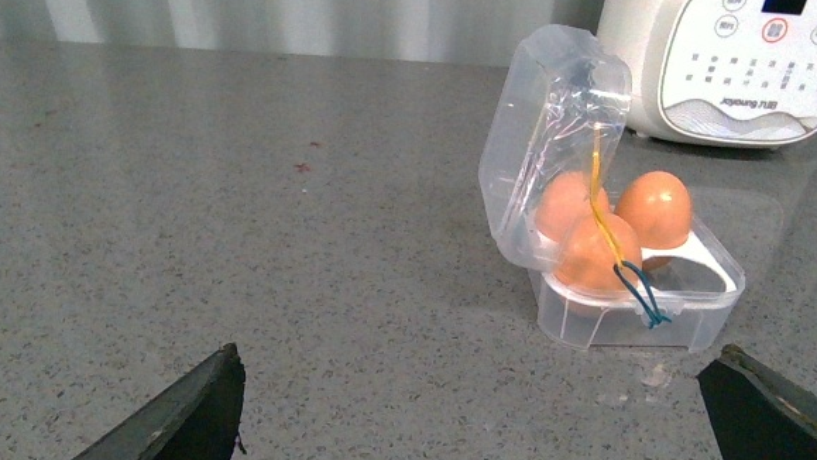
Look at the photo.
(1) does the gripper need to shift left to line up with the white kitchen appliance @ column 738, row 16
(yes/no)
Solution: no
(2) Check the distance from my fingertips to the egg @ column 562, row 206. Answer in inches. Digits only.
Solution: 5.9
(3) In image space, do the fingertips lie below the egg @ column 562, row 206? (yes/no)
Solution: yes
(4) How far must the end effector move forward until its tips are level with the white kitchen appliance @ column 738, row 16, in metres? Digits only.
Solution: 0.379
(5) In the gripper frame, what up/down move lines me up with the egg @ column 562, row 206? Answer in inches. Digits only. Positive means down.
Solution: 1.4
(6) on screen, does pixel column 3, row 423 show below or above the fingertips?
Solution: below
